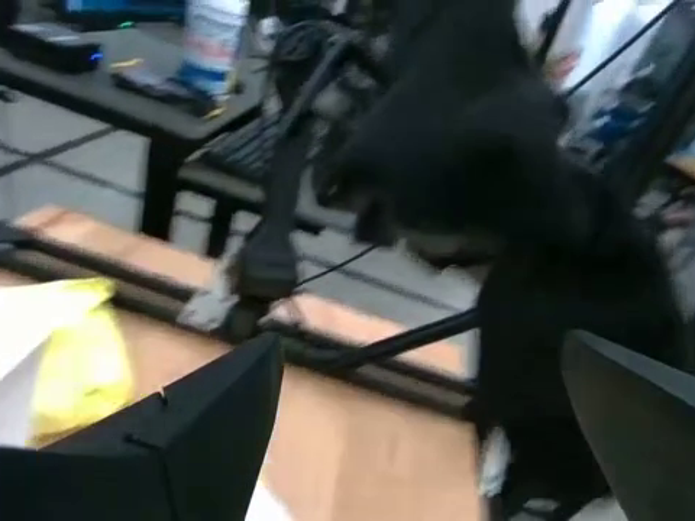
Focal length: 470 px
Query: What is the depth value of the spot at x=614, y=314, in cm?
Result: 25.6 centimetres
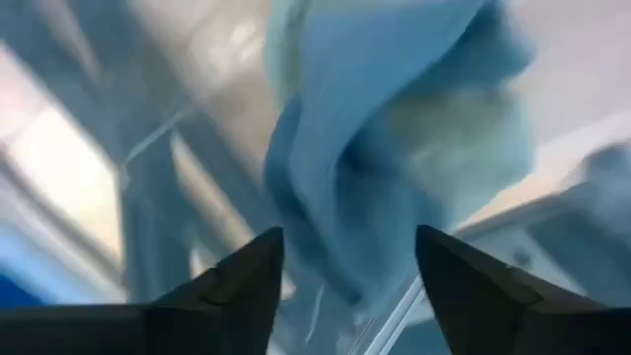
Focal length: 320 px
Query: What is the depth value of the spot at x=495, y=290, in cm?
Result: 6.4 centimetres
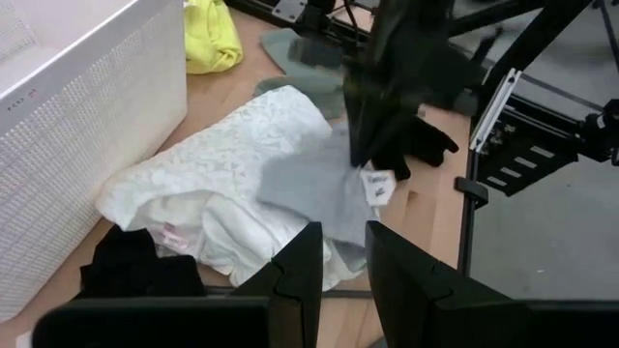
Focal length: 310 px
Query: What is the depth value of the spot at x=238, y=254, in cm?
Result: 32.1 centimetres
